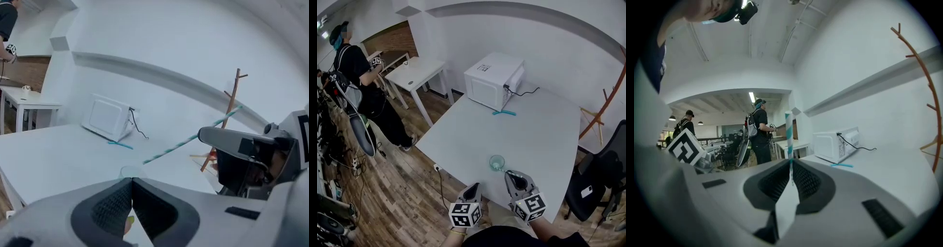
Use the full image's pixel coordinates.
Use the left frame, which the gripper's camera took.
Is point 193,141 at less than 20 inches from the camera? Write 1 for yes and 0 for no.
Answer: 0
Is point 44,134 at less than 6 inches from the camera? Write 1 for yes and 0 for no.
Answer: 0
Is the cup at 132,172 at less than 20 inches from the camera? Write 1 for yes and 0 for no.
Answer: 1
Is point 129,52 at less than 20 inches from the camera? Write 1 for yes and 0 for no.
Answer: 0
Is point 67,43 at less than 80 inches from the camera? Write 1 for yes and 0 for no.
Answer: 1
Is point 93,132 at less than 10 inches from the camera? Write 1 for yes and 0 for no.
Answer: 0
